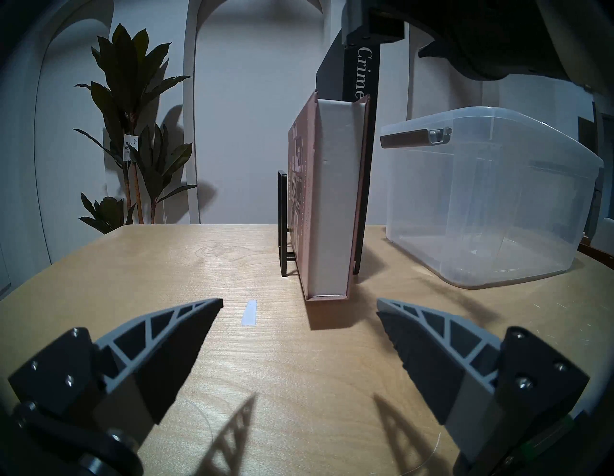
depth of pixel (101, 151)
(A) 1265 millimeters
(B) 718 millimeters
Answer: A
depth of pixel (498, 290)
(A) 142 millimeters
(B) 1226 millimeters
(C) 597 millimeters
(D) 291 millimeters
Answer: D
depth of pixel (235, 358)
(A) 22 millimeters
(B) 91 millimeters
(C) 45 millimeters
(D) 185 millimeters
Answer: D
depth of pixel (168, 147)
(A) 1197 millimeters
(B) 645 millimeters
(C) 348 millimeters
Answer: A
depth of pixel (151, 153)
(A) 1094 millimeters
(B) 2011 millimeters
Answer: A
depth of pixel (399, 423)
(A) 267 millimeters
(B) 188 millimeters
(C) 93 millimeters
(D) 132 millimeters
Answer: D
What is the distance between the camera and pixel (475, 256)?
(A) 42 millimeters
(B) 79 millimeters
(C) 149 millimeters
(D) 278 millimeters
Answer: D
